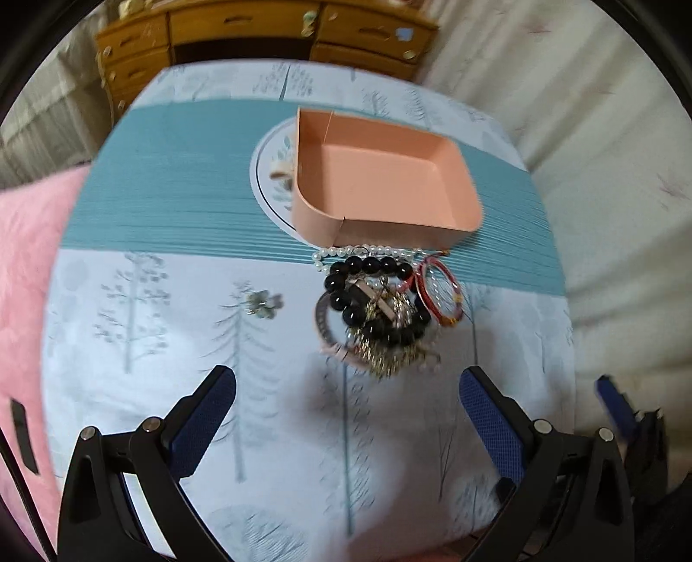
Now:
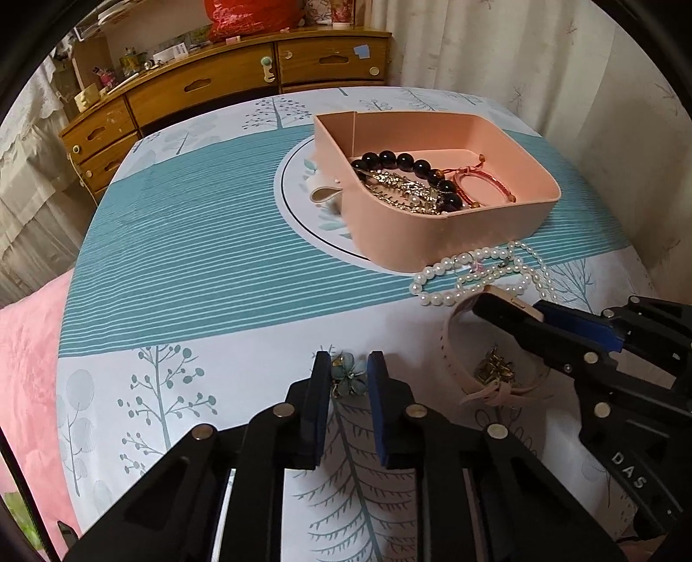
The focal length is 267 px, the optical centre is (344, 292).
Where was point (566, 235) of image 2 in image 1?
[484, 261]
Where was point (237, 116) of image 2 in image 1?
[253, 75]
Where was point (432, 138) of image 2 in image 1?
[396, 146]
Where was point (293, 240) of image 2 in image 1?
[250, 201]
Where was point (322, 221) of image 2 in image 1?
[276, 192]
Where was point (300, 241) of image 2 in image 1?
[254, 203]
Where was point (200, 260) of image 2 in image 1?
[185, 198]
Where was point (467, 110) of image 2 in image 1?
[458, 127]
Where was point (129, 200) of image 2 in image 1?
[144, 130]
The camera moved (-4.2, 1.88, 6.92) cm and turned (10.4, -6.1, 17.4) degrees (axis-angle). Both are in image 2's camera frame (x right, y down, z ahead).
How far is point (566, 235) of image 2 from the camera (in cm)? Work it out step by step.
In image 1: (484, 261)
Lens distortion: too large to triangulate
Estimated depth ≈ 18.9 cm
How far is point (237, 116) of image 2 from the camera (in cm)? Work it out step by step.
In image 1: (253, 75)
Lens distortion: too large to triangulate
Estimated depth ≈ 27.8 cm
